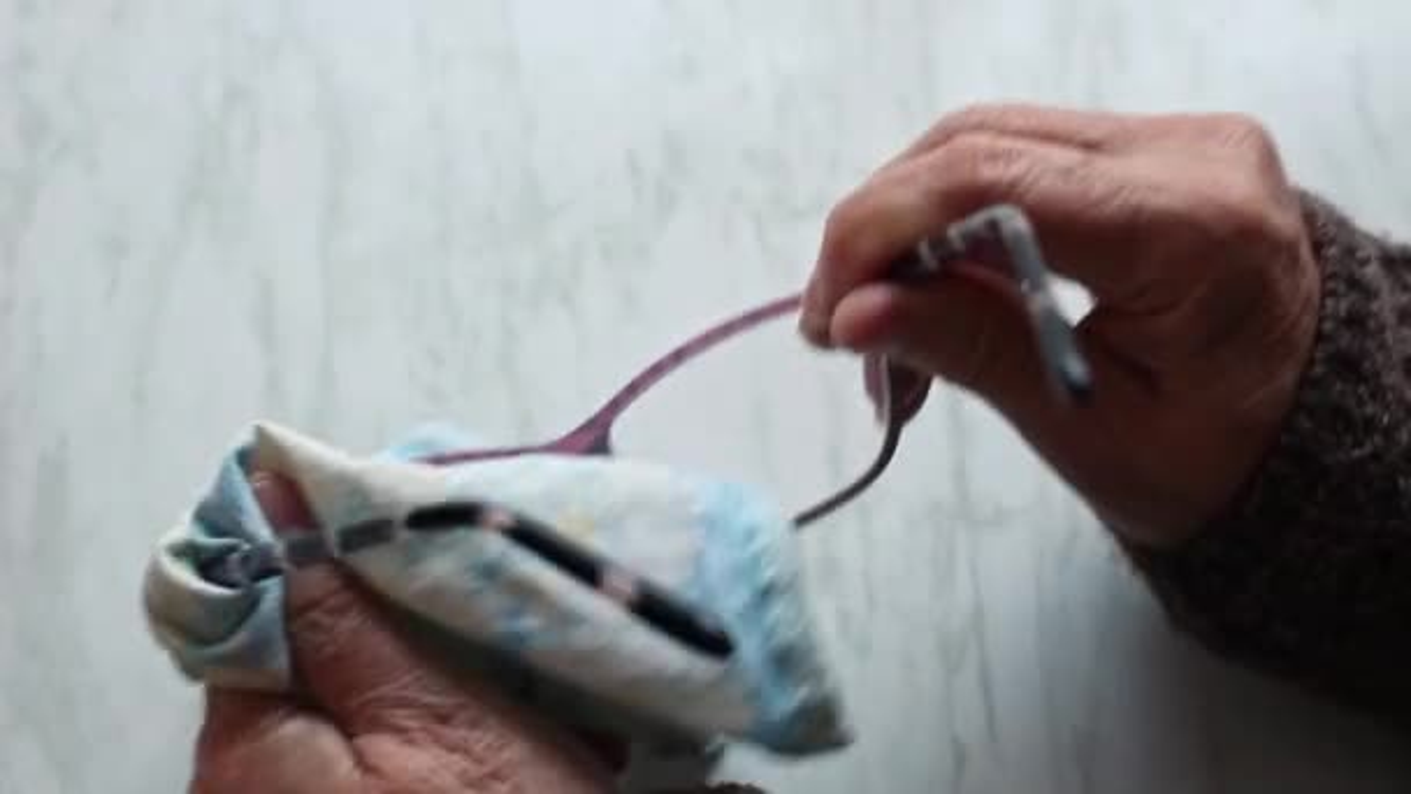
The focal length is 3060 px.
Operator: Quick one: depth of the blue patterned cloth @ (527,593), in cm?
Robot: around 49.0 centimeters
Operator: From where this photo was taken, how far away is the spot at (474,140), in cm?
Robot: around 61.6 centimeters
Operator: Need depth of the spot at (105,149) from the camera. In cm, please.
Robot: around 62.2 centimeters
Operator: How far away does the spot at (414,54) sit from the point where this was shot, in cm?
Robot: around 62.9 centimeters
Operator: Quick one: depth of the spot at (126,628), in cm?
Robot: around 56.5 centimeters
